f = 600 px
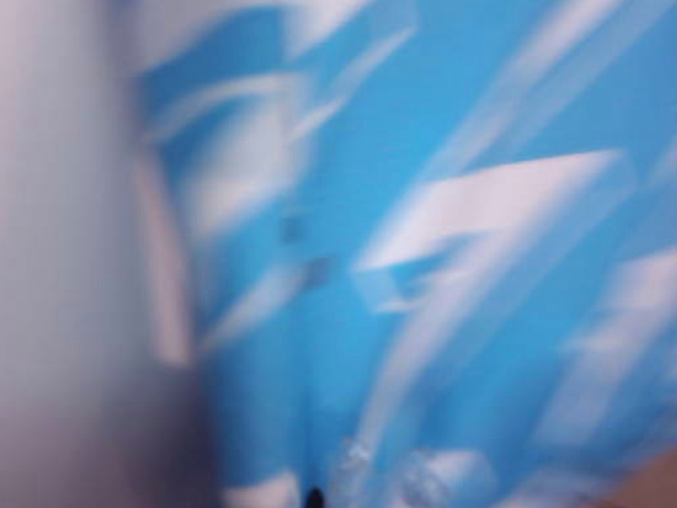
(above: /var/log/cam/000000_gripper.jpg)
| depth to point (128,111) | 0.103 m |
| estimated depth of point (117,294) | 0.106 m |
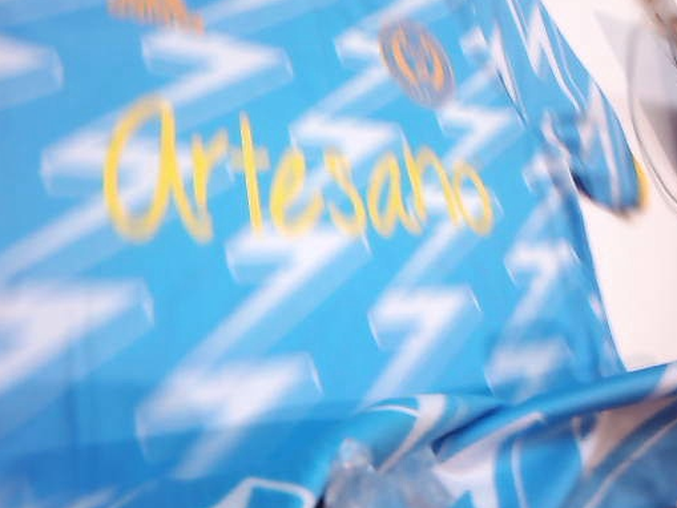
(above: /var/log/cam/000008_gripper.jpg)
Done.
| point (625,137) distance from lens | 0.609 m |
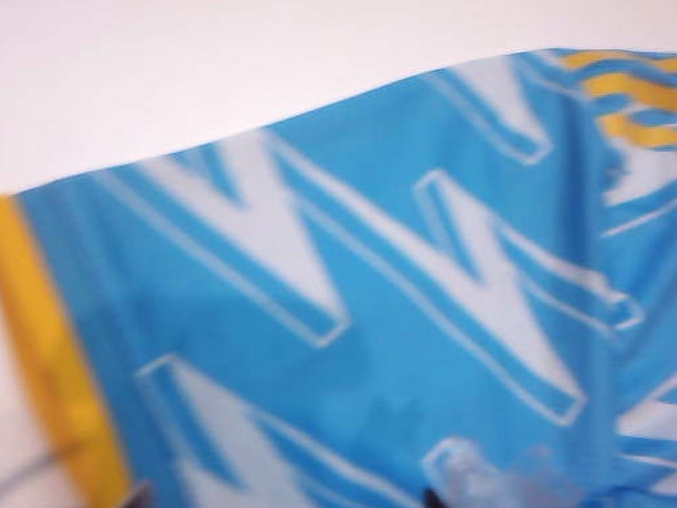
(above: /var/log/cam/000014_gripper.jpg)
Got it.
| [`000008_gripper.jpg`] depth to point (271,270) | 0.324 m |
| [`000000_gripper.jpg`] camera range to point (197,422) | 0.117 m |
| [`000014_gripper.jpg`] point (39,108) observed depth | 0.186 m |
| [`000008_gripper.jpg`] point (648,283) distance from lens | 0.538 m |
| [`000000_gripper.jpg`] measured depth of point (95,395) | 0.106 m |
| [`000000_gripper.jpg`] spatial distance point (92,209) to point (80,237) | 0.005 m |
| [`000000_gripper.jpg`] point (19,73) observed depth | 0.093 m |
